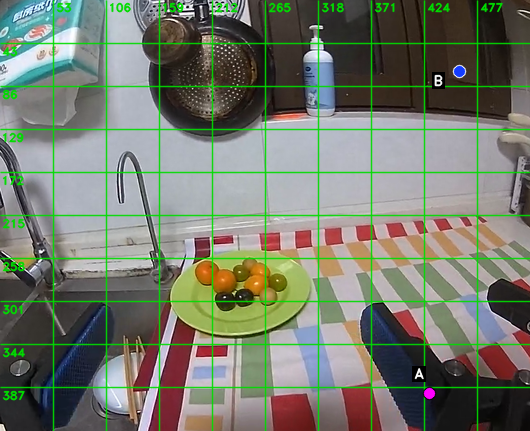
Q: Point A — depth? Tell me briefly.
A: Roughly 6.1 cm.
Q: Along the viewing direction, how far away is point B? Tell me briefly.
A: I'd estimate 59.8 cm.
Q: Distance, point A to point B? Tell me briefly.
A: About 83.1 cm, straight-line.
